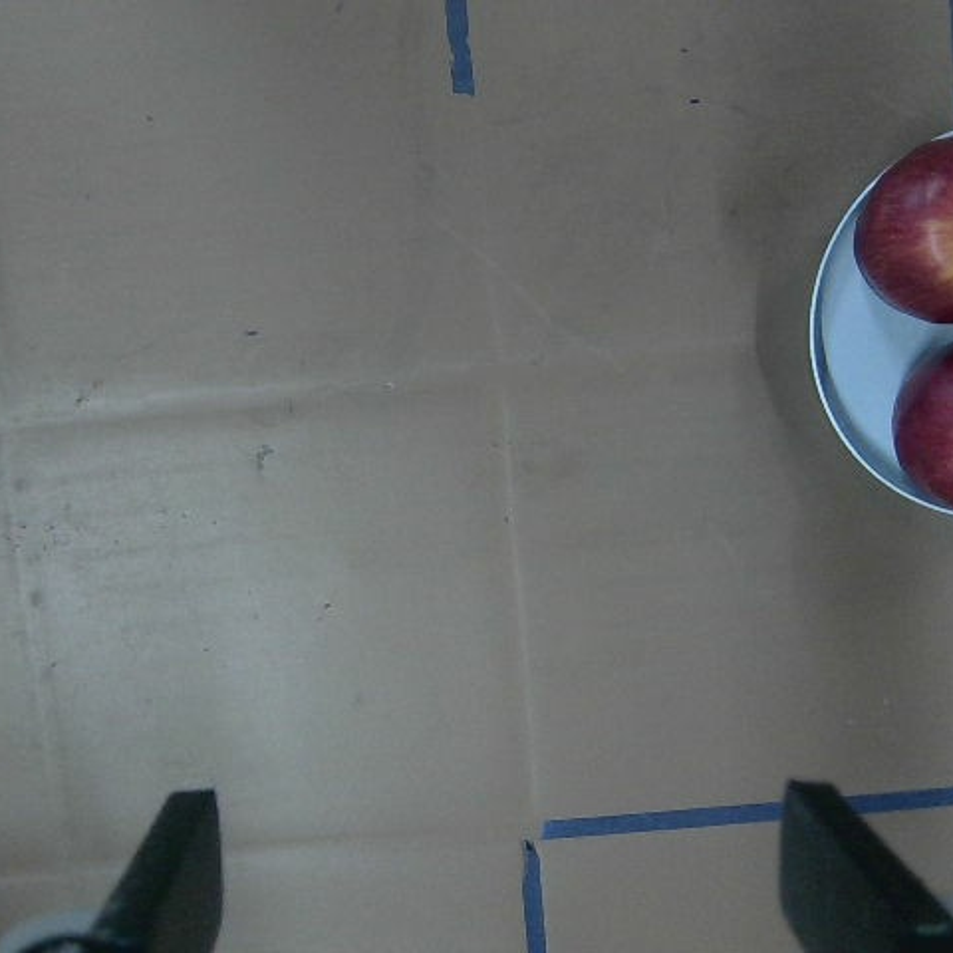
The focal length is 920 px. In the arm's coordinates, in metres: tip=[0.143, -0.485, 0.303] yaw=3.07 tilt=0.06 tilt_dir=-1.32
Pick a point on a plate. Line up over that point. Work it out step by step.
Plate: at (866, 346)
Where the gripper would land: (469, 568)
Offset right in the image ≈ 0.192 m
Offset up in the image ≈ 0.105 m
Image right, in the arm's axes = (cos(yaw), sin(yaw)) = (cos(3.07), sin(3.07)) = (-0.997, 0.072)
Image up, in the arm's axes = (-sin(yaw), cos(yaw)) = (-0.072, -0.997)
Move = offset right × image right + offset up × image up = 0.192 × (-0.997, 0.072) + 0.105 × (-0.072, -0.997) = (-0.199, -0.091) m
Goal = tip + move = (0.143, -0.485) + (-0.199, -0.091) = (-0.056, -0.576) m
Length of the move = √((-0.199)² + (-0.091)²) = 0.219 m
Lined up before the move (within 0.02 m)? 0.219 ≥ 0.02, so no
